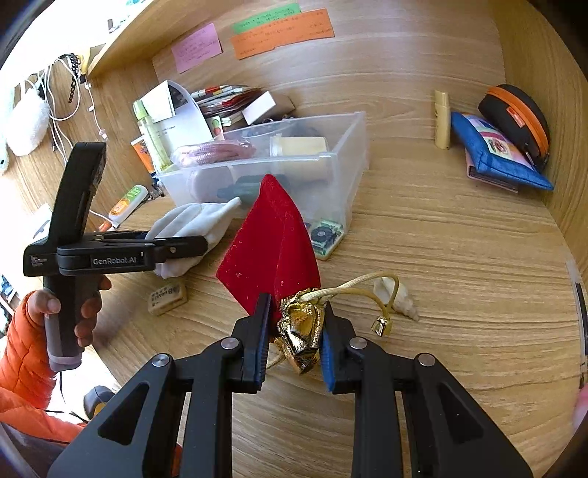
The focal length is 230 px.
When you look at this picture and think about how far things are from the camera, which would you say is nearer, the seashell at <399, 296> or pixel <419, 157>?
I'd say the seashell at <399, 296>.
distance from camera to pixel <119, 373> (inches)?
5 inches or so.
The wooden eraser block at <167, 296> is further than the red velvet pouch at <272, 243> by how much (inches)?
By about 2 inches.
Estimate the camera's range to pixel <437, 119>. Measure in inches.
I'd estimate 11 inches.
Can you tell if pixel <98, 227> is closer to the camera than the bin at <346, 147>?
no
how far is it the bin at <346, 147> to pixel <296, 153>
Measure in inches.
3 inches or so.
farther from camera: the green patterned tile at <325, 235> or the cream tube at <441, 118>?
I think the cream tube.
